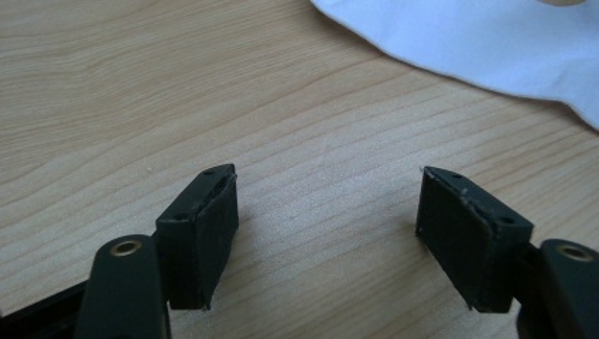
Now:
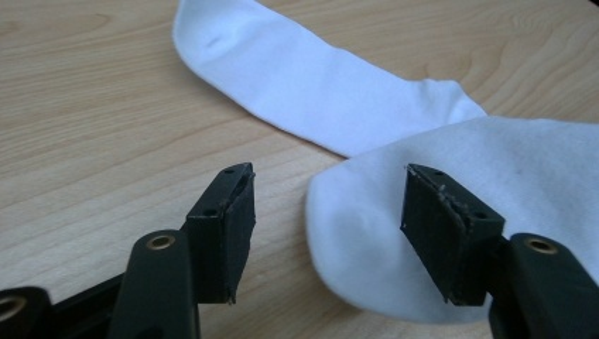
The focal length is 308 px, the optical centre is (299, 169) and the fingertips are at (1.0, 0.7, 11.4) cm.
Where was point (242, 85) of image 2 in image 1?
[373, 21]
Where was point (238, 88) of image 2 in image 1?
[369, 25]
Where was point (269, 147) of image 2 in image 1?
[407, 86]
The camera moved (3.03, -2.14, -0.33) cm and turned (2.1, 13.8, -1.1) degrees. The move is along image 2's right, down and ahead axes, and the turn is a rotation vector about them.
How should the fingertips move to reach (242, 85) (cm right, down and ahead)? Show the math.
Match in image 1: (373, 21)
Lens distortion: small
Corrected for the turn = (373, 21) rotated by (-2.1, -13.8, 1.1) degrees = (299, 39)
Parallax in x = 299 - 242 = 57 px
Pixels from centre = 299 - 299 = 0 px
Depth = (focal length · move right - pixels from centre · move ahead) / parallax = (308 · 3.03 - 0 · (-0.33)) / 57 = (933.24 - 0) / 57 = 933.24 / 57 = 16.4 cm
Right of the camera = (x - centre x) · depth / focal length = (242 - 299) · 16.4 / 308 = -3.0 cm
Down from the camera = (y - centre y) · depth / focal length = (85 - 169) · 16.4 / 308 = -4.5 cm
Offset = (right, down, depth) - fingertips = (-3.0, -4.5, 16.4) - (1.0, 0.7, 11.4) = (-4.0, -5.2, 5.0) cm
Between the fingers? no
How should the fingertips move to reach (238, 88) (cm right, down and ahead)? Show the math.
Match in image 1: (369, 25)
Lens distortion: small
Corrected for the turn = (369, 25) rotated by (-2.1, -13.8, 1.1) degrees = (296, 43)
Parallax in x = 296 - 238 = 58 px
Pixels from centre = 296 - 299 = -3 px
Depth = (focal length · move right - pixels from centre · move ahead) / parallax = (308 · 3.03 - (-3) · (-0.33)) / 58 = (933.24 - 0.99) / 58 = 932.25 / 58 = 16.1 cm
Right of the camera = (x - centre x) · depth / focal length = (238 - 299) · 16.1 / 308 = -3.2 cm
Down from the camera = (y - centre y) · depth / focal length = (88 - 169) · 16.1 / 308 = -4.2 cm
Offset = (right, down, depth) - fingertips = (-3.2, -4.2, 16.1) - (1.0, 0.7, 11.4) = (-4.2, -4.9, 4.7) cm
Between the fingers? no
